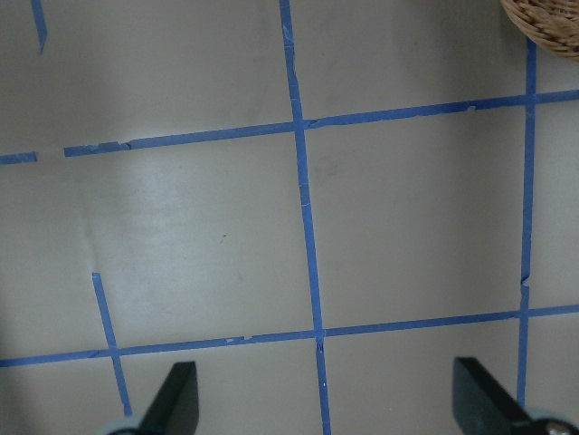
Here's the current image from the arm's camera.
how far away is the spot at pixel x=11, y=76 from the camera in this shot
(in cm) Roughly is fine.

It's roughly 43 centimetres from the lens.

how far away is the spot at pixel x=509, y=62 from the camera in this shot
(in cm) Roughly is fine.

It's roughly 42 centimetres from the lens.

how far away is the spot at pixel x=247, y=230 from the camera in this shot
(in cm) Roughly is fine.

It's roughly 46 centimetres from the lens.

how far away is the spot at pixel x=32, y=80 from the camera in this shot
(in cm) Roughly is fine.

It's roughly 43 centimetres from the lens.

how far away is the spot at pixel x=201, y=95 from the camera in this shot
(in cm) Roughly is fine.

It's roughly 43 centimetres from the lens.

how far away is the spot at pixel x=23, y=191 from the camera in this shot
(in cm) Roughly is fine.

It's roughly 45 centimetres from the lens.

